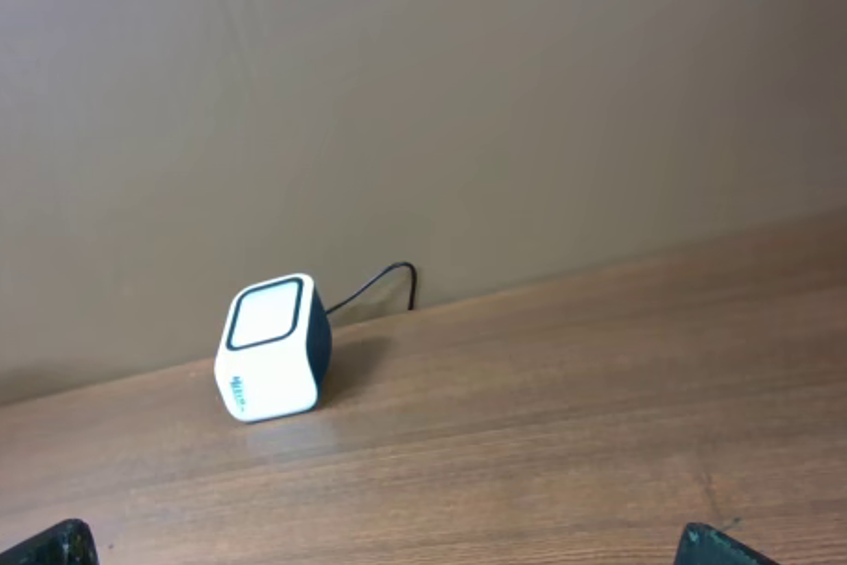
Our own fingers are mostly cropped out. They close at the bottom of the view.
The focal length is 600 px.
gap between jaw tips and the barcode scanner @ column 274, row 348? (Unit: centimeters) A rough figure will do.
about 43 cm
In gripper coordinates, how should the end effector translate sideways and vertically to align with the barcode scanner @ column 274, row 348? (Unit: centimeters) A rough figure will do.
left: 10 cm, down: 16 cm
